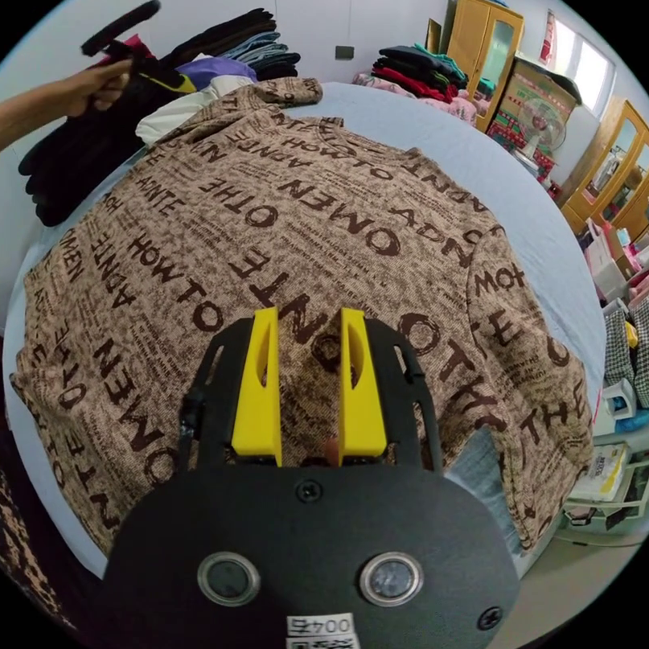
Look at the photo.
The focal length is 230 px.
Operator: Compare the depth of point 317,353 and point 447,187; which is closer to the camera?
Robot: point 317,353
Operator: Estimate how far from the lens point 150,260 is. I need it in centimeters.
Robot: 19.0 cm
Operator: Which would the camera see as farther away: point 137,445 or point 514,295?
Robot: point 514,295
